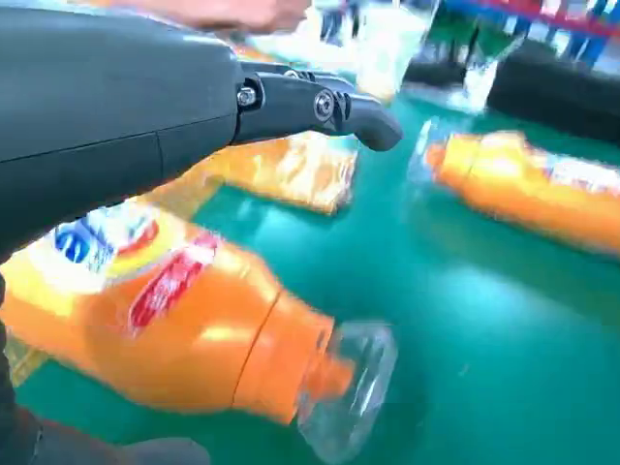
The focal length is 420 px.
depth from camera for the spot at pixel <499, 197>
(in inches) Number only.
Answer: 15.0
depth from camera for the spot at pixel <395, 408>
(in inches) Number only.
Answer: 8.9
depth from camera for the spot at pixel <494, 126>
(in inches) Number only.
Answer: 25.0
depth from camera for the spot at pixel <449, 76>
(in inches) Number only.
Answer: 30.2
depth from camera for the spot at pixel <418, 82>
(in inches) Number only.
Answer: 29.2
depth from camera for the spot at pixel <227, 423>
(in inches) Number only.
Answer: 7.9
